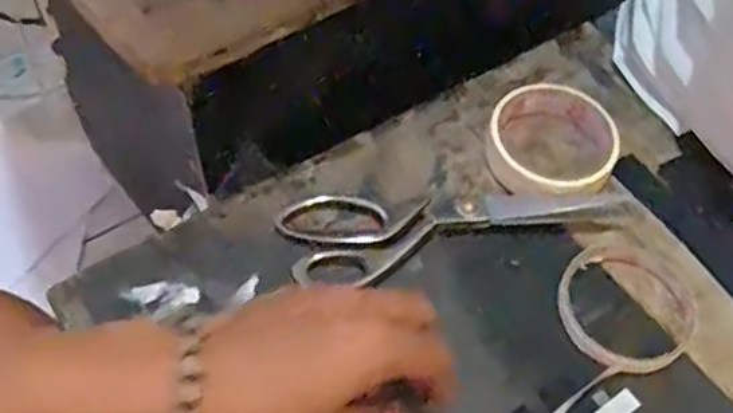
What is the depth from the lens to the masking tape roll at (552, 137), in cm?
54.6
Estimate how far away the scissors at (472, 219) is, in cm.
50.7
